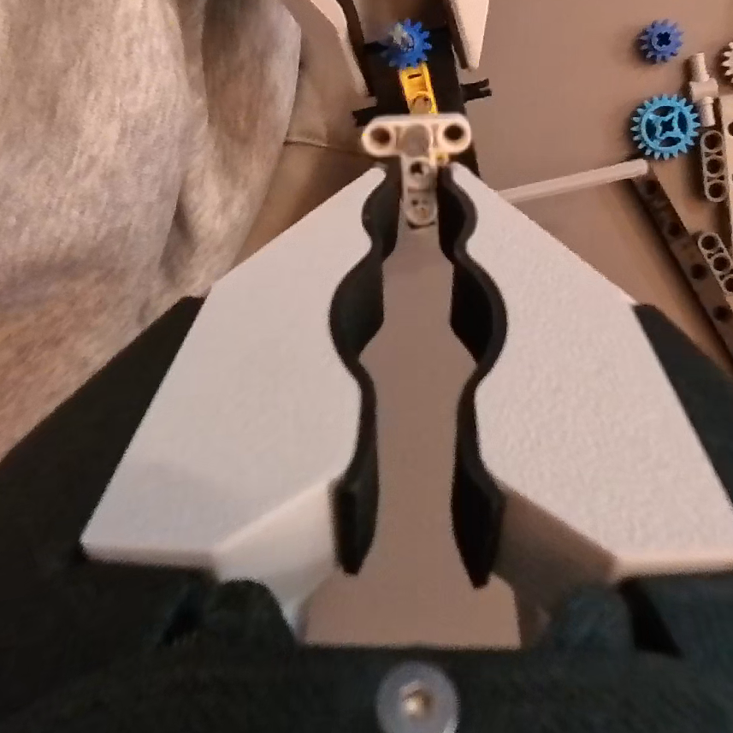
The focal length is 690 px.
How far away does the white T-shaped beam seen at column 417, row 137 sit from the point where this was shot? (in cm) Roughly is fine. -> 14 centimeters
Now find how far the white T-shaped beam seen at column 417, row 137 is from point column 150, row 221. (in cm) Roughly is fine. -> 9 centimeters
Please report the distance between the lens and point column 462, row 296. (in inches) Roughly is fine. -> 4 inches
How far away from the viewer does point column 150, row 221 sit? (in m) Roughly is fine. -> 0.20 meters
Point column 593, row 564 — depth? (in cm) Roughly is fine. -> 7 centimeters
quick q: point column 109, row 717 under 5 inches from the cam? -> Yes
